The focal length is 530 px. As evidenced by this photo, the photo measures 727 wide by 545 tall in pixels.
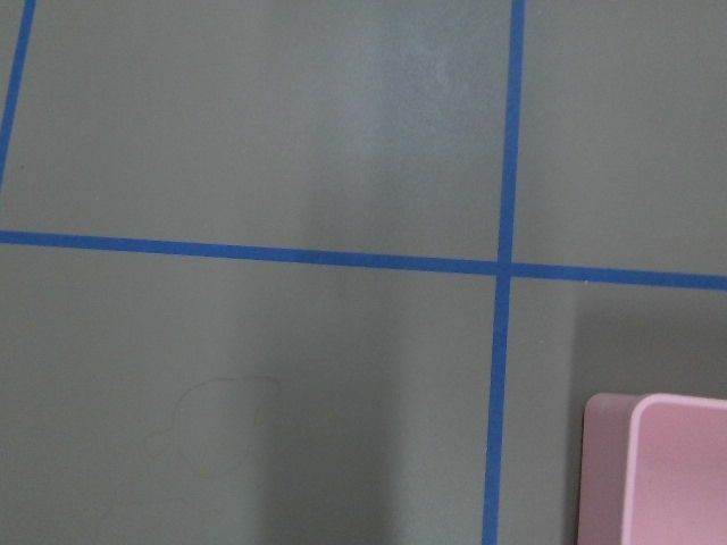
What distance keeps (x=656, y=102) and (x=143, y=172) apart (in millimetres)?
389

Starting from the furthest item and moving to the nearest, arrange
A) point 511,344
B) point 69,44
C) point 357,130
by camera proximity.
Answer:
point 69,44 > point 357,130 > point 511,344

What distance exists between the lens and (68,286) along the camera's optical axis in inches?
15.91

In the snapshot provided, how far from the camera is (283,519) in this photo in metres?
0.368

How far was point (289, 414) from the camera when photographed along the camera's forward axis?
0.377 metres

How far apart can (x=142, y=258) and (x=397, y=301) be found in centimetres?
19.7

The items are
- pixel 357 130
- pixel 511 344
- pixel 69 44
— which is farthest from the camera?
pixel 69 44

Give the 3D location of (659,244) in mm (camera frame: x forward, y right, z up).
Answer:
(369, 207, 18)

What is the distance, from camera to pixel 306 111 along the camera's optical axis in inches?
15.95

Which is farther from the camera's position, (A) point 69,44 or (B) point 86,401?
(A) point 69,44

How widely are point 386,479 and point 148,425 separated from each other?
0.178 metres

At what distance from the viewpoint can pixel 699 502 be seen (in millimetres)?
343

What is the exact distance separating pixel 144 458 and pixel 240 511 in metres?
0.080

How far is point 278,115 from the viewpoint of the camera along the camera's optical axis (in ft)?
1.334

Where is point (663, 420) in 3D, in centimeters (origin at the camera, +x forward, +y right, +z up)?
(35.1, 20.0, -10.0)

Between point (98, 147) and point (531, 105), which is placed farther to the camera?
point (98, 147)

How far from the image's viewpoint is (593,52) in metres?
0.391

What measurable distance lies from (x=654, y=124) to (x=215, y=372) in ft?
1.206

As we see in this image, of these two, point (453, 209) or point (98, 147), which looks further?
point (98, 147)

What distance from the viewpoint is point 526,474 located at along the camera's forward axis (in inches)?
14.07

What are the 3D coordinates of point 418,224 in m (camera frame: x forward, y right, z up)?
(0.386, 0.039, 0.034)

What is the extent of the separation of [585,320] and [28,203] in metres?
0.433

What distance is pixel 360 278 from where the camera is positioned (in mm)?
385
